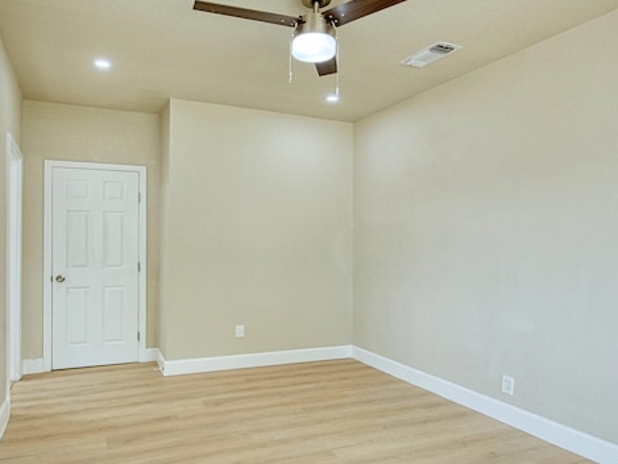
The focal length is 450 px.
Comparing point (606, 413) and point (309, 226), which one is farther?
point (309, 226)

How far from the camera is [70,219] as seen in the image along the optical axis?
14.1 ft

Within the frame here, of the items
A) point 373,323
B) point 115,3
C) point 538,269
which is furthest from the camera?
point 373,323

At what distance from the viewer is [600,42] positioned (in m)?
2.83

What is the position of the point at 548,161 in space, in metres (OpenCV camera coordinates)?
(1.55, -0.46, 3.10)

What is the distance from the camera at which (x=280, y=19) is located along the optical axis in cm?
215

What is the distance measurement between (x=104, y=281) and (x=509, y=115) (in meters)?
3.89

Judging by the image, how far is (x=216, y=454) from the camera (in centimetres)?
268

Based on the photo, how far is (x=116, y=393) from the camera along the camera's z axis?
11.9 ft

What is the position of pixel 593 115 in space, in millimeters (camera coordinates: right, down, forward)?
(1689, -696, 2867)

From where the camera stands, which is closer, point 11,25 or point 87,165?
point 11,25

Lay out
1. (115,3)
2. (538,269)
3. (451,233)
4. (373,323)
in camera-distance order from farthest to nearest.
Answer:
(373,323) → (451,233) → (538,269) → (115,3)

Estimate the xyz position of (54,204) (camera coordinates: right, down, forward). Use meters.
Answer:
(-2.48, -0.26, 4.22)

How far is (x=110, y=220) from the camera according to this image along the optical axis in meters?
4.46

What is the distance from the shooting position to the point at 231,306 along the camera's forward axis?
4.45 meters

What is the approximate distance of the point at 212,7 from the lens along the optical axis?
6.58ft

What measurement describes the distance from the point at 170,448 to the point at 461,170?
294 centimetres

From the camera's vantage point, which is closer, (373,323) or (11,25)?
(11,25)

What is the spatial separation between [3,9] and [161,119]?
215cm

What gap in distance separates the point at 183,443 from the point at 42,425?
41.2 inches

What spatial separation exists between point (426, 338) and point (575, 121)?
2.04 m

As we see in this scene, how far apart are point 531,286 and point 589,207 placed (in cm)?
63

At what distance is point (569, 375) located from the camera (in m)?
2.97
